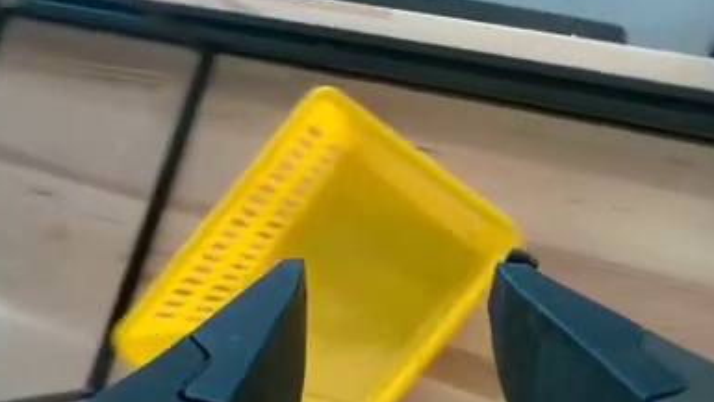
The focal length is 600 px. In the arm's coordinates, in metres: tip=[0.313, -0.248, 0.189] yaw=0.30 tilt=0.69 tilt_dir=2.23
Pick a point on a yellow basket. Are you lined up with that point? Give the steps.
Yellow basket: pixel (344, 202)
Spot straight below the gripper: (481, 322)
Error right in the picture ≈ -0.067 m
Error up in the picture ≈ 0.061 m
Picture right, in the arm's axes = (cos(yaw), sin(yaw)) = (cos(0.30), sin(0.30)) = (0.955, 0.296)
Picture up, in the arm's axes = (-sin(yaw), cos(yaw)) = (-0.296, 0.955)
Move = error right × picture right + error up × picture up = -0.067 × (0.955, 0.296) + 0.061 × (-0.296, 0.955) = (-0.082, 0.038) m
New position = tip + move = (0.313, -0.248) + (-0.082, 0.038) = (0.231, -0.210) m
Distance to move = √((-0.082)² + 0.038²) = 0.090 m
Lined up (within 0.02 m)? 0.090 ≥ 0.02, so no
